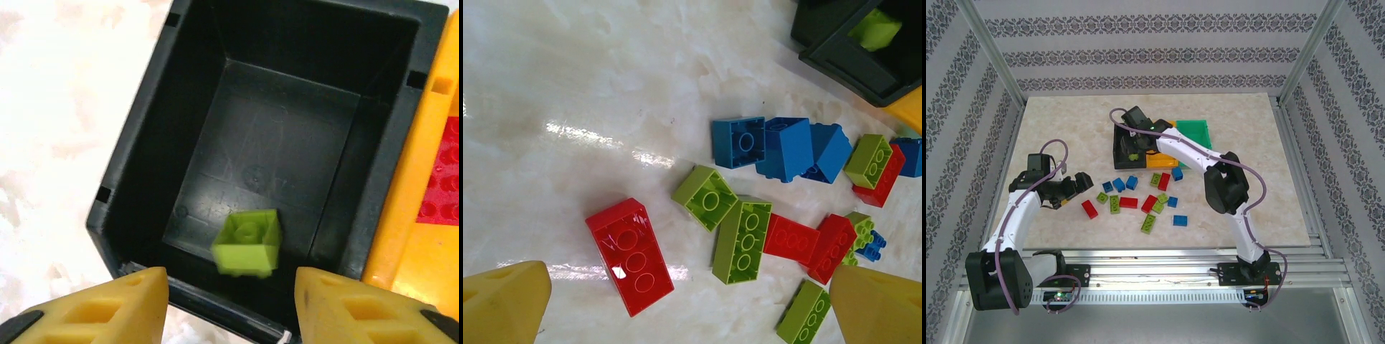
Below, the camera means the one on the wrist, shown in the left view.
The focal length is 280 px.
Gripper aimed at the blurred lime brick at column 247, row 242, within 2 in?
=> yes
gripper pushed 5 in where it points... still short of the blurred lime brick at column 247, row 242?
=> no
